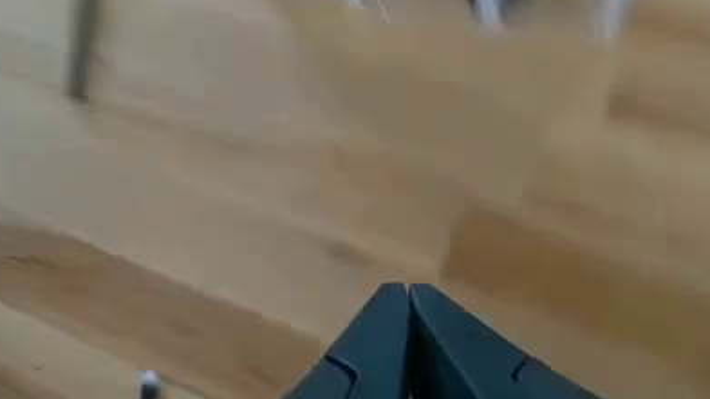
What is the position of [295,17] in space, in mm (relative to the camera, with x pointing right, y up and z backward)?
(-29, 91, -296)

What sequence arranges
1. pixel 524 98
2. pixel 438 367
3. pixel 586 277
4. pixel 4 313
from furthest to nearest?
1. pixel 4 313
2. pixel 524 98
3. pixel 586 277
4. pixel 438 367

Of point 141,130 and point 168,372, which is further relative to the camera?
point 141,130

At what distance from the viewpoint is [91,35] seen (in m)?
0.316

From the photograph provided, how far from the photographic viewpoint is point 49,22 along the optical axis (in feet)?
1.059

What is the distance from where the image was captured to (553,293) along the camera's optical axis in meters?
0.247

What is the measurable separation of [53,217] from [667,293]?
286 millimetres

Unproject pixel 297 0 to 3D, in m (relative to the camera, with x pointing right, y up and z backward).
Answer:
(-0.029, 0.100, -0.298)

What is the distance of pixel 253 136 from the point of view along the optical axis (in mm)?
286

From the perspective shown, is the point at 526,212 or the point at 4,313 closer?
the point at 526,212

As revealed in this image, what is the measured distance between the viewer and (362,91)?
0.281m

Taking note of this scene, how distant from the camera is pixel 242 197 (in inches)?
11.05

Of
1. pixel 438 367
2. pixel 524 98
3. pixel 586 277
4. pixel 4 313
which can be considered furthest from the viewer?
pixel 4 313

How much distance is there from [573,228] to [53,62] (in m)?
0.276

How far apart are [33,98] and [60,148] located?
0.035m

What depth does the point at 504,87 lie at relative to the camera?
0.270 m

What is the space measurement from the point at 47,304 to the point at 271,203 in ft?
0.398

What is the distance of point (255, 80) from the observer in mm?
293

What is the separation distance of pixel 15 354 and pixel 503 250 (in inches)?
9.28

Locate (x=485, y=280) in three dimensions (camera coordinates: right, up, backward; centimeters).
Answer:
(5.6, -3.5, -25.3)

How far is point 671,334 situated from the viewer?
235mm

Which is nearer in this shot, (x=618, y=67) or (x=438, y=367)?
(x=438, y=367)

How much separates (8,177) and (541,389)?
314 millimetres
